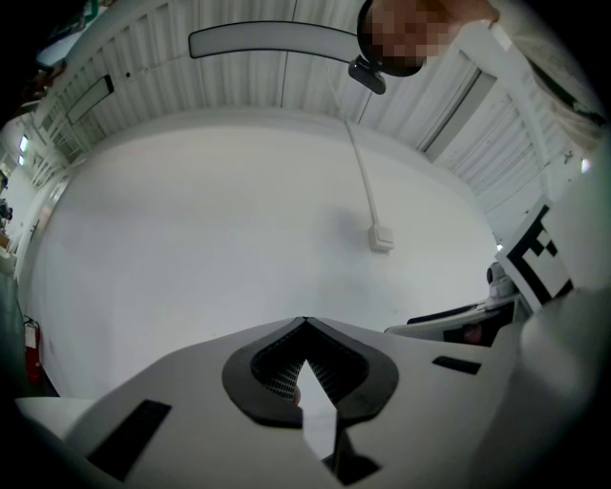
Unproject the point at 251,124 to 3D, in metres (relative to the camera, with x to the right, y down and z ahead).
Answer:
(-0.364, -0.806, 0.765)

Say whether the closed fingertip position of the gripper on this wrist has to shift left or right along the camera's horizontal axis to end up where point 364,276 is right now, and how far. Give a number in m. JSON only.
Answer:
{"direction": "right", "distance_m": 0.185}

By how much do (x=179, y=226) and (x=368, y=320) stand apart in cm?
70.6

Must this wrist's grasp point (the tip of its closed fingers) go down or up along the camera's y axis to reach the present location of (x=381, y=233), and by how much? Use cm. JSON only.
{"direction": "up", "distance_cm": 9.5}

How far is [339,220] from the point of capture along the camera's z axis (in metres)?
0.53

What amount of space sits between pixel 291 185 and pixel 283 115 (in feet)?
2.76

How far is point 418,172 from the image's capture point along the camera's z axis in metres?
0.88

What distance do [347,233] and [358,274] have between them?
0.15 m

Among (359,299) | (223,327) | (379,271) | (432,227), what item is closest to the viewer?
(223,327)

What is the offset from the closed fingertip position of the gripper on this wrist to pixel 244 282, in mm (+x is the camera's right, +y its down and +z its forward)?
(-183, 53, 277)

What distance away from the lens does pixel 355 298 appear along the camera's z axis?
0.42 meters

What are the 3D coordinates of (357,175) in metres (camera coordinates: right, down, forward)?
(0.263, -0.357, 0.674)

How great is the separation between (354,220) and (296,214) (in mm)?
228

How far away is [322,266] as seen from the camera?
17.46 inches

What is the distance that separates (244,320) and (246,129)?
103.1cm

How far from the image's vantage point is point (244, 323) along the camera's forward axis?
0.34 meters

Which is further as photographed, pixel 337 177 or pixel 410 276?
pixel 337 177

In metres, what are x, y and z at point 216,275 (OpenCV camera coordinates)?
(-0.263, 0.090, 0.379)

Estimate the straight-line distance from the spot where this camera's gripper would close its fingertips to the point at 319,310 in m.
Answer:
0.31

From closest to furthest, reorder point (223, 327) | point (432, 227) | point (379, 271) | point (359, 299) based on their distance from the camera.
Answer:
1. point (223, 327)
2. point (359, 299)
3. point (379, 271)
4. point (432, 227)

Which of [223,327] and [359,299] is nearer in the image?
[223,327]

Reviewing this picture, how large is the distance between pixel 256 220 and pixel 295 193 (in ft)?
0.63

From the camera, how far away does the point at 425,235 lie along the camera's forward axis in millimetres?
595

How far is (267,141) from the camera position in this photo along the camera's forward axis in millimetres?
685

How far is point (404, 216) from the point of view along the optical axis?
61.6cm

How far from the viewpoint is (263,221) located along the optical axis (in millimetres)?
477

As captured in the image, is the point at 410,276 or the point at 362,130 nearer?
the point at 410,276
